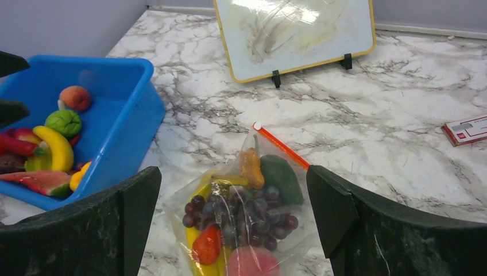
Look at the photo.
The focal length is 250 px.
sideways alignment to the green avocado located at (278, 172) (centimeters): right 5.9
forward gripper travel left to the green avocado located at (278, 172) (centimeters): 12.5
